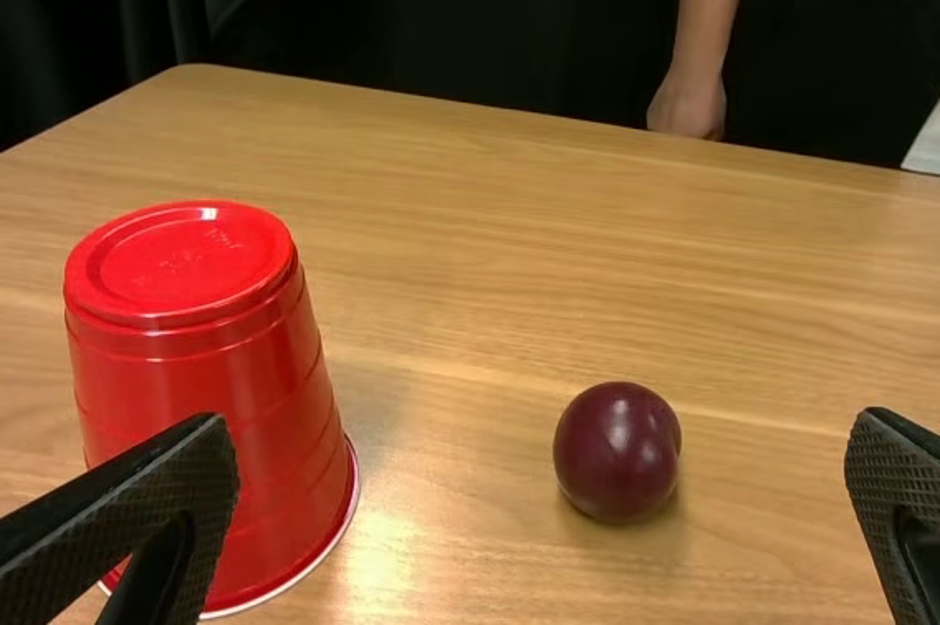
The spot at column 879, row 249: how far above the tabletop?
The spot at column 879, row 249 is 0 mm above the tabletop.
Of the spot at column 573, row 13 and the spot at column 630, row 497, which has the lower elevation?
The one that's lower is the spot at column 630, row 497.
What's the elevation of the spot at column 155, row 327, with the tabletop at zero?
Measured up from the tabletop, the spot at column 155, row 327 is at 107 mm.
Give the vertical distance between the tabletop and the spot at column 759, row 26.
The spot at column 759, row 26 is 102 mm above the tabletop.
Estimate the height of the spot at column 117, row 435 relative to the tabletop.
Relative to the tabletop, the height of the spot at column 117, row 435 is 71 mm.
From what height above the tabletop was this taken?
The lens's height over the tabletop is 228 mm.
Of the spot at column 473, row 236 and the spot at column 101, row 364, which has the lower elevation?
The one that's lower is the spot at column 473, row 236.
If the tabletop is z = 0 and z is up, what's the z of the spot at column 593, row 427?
Measured up from the tabletop, the spot at column 593, row 427 is at 41 mm.
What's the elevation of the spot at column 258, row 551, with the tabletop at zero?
Relative to the tabletop, the height of the spot at column 258, row 551 is 20 mm.
